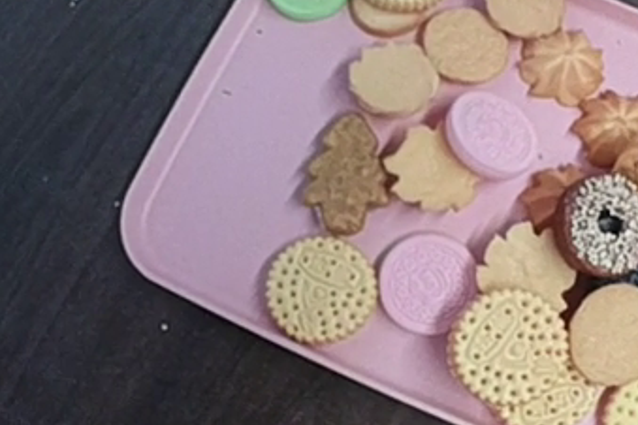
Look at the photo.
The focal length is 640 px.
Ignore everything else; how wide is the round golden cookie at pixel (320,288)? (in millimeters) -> approximately 48 millimeters
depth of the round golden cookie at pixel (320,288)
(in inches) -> approximately 10.6 inches
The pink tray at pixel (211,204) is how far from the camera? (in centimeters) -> approximately 29.7 centimeters
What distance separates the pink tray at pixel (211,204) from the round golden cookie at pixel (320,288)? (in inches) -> approximately 2.8 inches
